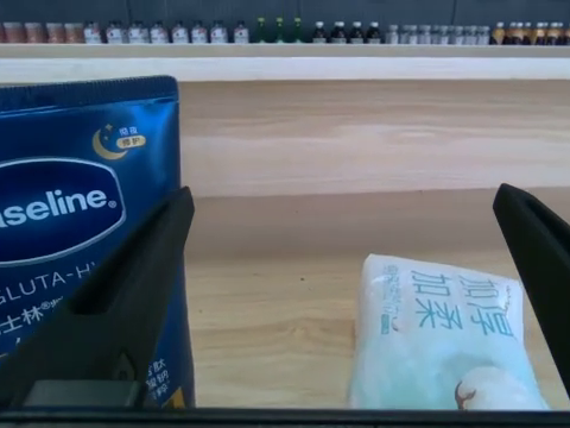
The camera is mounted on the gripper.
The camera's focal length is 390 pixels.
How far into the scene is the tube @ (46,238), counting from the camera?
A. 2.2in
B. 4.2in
B.

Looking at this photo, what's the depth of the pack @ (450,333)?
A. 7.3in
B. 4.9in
A.

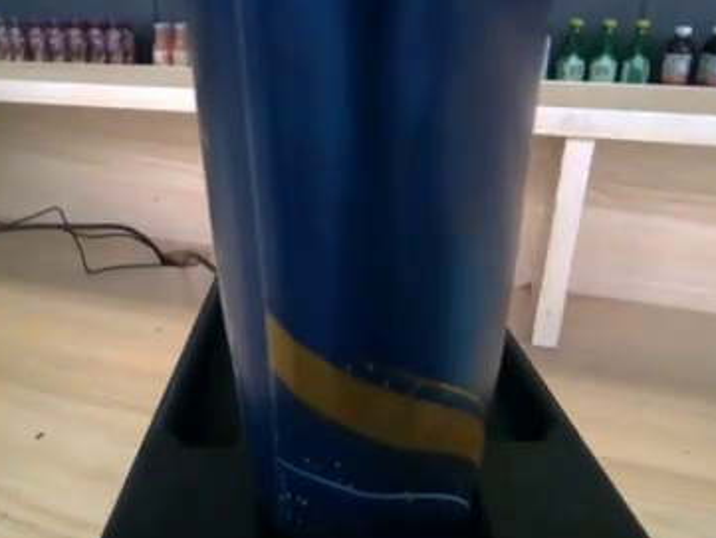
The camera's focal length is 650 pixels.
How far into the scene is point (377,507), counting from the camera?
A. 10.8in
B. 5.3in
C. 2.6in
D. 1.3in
C.

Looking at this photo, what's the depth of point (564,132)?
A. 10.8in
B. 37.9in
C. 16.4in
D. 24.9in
C.

